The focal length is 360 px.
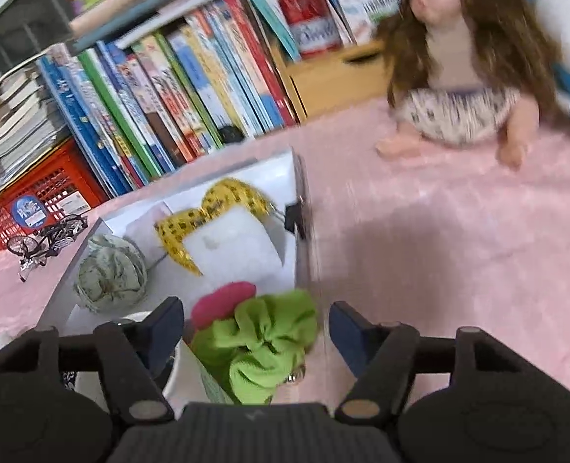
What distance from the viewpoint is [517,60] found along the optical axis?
0.862ft

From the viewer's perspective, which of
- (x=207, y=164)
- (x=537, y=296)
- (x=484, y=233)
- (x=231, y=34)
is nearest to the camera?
(x=537, y=296)

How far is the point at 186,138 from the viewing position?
58.9 cm

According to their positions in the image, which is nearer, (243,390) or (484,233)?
(243,390)

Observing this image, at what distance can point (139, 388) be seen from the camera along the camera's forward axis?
0.202ft

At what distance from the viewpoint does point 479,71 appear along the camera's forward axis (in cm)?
31.2

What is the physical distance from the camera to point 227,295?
0.758 feet

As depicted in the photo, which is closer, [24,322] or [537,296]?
[537,296]

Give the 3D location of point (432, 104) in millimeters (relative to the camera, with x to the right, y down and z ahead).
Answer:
(166, -138, 365)

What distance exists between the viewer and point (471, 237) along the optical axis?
26.2cm

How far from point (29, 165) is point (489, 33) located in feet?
2.26

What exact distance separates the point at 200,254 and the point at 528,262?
0.26 m

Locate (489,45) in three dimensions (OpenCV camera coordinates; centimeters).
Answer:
(20.7, -17.9, 28.5)

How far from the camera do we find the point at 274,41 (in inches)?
19.22

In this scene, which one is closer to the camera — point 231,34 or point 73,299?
point 73,299

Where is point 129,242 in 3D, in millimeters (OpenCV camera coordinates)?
(-166, 12, 367)

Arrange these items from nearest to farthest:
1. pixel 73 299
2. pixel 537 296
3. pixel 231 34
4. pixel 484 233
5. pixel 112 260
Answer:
1. pixel 537 296
2. pixel 484 233
3. pixel 112 260
4. pixel 73 299
5. pixel 231 34

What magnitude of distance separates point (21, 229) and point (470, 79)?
0.84 metres

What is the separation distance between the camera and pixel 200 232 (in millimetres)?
297

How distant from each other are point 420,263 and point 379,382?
217mm

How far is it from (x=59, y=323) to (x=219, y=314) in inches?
10.37

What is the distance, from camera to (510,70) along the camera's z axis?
278 millimetres

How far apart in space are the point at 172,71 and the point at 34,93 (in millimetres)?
239
